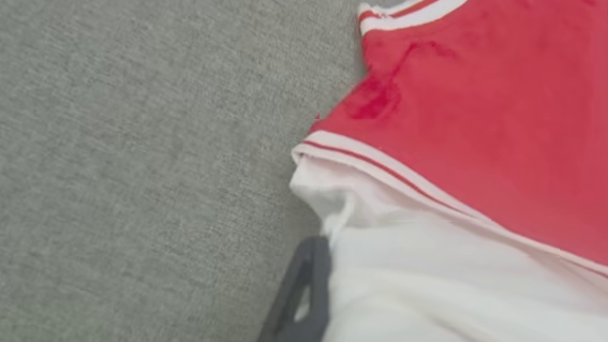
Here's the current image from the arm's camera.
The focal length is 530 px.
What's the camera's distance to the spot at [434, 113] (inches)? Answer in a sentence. Looking through the camera, the spot at [434, 113] is about 8.3 in away.
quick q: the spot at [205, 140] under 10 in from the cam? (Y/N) Y
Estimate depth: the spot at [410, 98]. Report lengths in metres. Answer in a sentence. The depth of the spot at [410, 98] is 0.210 m.
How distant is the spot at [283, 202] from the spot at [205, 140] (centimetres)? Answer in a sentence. The actual distance between the spot at [205, 140] and the spot at [283, 202] is close to 3.3 cm.
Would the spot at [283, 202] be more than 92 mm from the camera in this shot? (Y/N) Y
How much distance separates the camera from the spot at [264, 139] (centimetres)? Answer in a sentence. The distance from the camera to the spot at [264, 139] is 19.0 cm.
